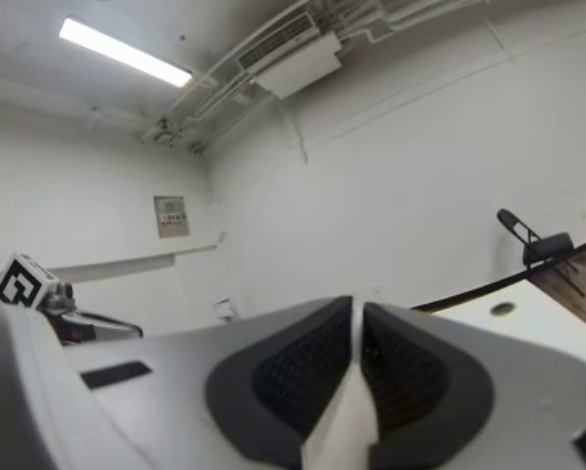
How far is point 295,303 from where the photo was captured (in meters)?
3.145

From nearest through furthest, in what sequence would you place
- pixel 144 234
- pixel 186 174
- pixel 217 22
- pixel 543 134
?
pixel 543 134 → pixel 217 22 → pixel 144 234 → pixel 186 174

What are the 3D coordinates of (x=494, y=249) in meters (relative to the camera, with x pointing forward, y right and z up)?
(1.757, 1.934, -0.243)

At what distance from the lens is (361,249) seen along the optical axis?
100.31 inches

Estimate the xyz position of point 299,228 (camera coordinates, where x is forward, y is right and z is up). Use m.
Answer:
(2.962, 0.083, 0.084)

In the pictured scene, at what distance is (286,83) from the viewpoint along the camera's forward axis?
2385 millimetres

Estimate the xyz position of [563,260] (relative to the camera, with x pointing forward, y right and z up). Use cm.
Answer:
(131.6, 250.7, -42.4)

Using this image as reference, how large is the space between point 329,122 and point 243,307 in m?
2.966

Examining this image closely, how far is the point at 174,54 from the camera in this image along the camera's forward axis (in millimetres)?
2174

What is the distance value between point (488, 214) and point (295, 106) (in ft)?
8.834

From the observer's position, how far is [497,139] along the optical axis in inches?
61.34

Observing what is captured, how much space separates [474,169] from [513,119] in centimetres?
69.8

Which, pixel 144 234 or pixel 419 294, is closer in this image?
pixel 419 294

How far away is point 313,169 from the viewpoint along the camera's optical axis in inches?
108.83

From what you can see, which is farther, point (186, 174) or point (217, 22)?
point (186, 174)

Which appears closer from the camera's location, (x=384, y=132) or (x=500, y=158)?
(x=500, y=158)

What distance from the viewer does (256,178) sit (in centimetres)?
327.8

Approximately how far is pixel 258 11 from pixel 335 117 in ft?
4.993

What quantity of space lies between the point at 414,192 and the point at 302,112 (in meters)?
1.767

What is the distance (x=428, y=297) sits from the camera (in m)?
2.205

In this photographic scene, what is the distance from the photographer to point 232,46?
2281mm

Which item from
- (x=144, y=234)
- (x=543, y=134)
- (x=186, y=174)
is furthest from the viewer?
(x=186, y=174)

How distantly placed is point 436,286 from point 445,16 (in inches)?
126.12
